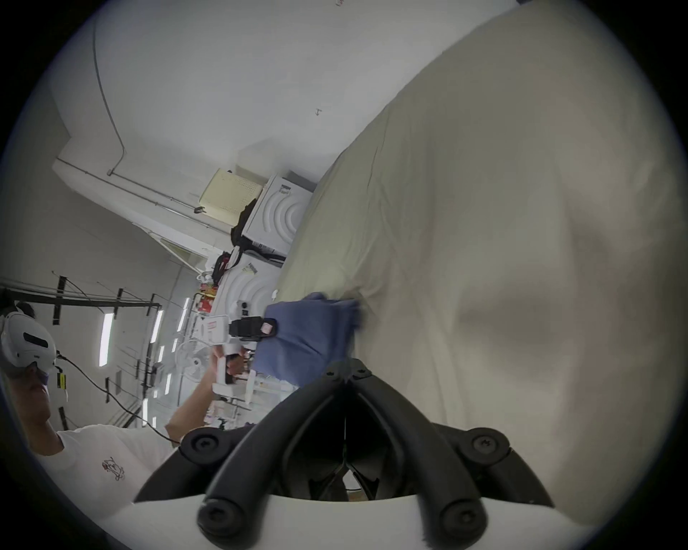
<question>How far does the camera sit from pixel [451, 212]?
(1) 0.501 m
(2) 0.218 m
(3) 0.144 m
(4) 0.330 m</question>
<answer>(2)</answer>
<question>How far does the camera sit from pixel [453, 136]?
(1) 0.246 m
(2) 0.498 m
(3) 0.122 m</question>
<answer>(1)</answer>
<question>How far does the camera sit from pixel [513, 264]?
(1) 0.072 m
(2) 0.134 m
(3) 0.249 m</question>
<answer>(2)</answer>
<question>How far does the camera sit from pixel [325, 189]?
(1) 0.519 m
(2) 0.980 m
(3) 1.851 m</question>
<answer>(2)</answer>
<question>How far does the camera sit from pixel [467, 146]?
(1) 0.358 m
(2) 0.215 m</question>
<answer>(2)</answer>
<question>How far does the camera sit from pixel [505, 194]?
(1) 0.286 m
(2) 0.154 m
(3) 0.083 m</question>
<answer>(2)</answer>
